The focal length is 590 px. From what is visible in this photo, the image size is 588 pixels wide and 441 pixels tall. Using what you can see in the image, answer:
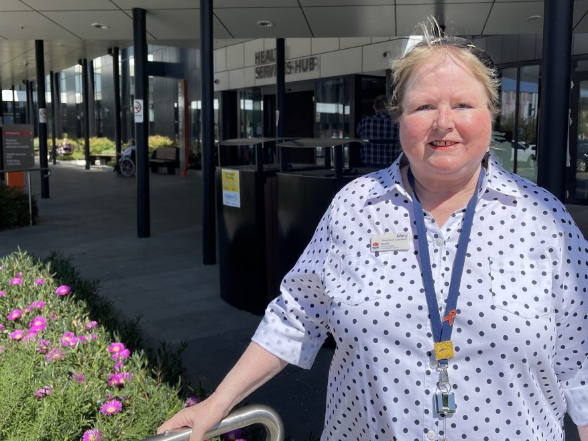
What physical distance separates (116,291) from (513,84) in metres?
10.0

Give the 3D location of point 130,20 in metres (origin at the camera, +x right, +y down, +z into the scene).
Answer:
(-2.62, -3.21, 9.42)

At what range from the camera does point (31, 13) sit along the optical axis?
30.3 feet

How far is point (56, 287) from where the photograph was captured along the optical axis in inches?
195

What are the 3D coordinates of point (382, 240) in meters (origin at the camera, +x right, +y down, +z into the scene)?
(0.22, 0.05, 1.45)

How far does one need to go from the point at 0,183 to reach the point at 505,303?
10869 millimetres

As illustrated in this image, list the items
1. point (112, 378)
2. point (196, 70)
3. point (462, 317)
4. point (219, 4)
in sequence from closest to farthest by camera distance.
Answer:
point (462, 317) → point (112, 378) → point (219, 4) → point (196, 70)

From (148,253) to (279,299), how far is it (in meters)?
6.51

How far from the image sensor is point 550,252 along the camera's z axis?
4.49ft

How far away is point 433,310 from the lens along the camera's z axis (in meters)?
1.35

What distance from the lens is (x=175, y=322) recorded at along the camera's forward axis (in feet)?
16.8

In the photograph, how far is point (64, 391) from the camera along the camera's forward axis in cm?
284

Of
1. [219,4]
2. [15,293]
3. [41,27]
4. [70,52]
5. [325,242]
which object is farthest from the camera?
[70,52]

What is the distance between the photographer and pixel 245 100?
20107mm

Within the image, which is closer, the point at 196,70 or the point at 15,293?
the point at 15,293

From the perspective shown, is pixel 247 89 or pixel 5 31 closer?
pixel 5 31

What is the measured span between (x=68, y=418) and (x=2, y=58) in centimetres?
2072

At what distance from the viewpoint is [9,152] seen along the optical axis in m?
12.9

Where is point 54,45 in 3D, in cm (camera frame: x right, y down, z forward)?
(-690, -507, 1709)

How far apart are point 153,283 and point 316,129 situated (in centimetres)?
1101

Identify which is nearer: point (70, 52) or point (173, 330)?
point (173, 330)

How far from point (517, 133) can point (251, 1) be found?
714 cm

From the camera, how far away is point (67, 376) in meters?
3.18
